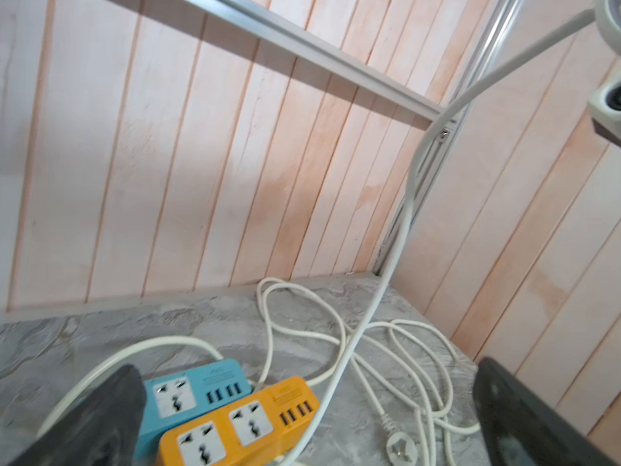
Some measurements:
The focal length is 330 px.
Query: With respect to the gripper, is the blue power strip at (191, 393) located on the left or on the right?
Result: Hmm, left.
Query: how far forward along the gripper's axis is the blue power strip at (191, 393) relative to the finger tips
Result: 5.8 in from the fingertips.
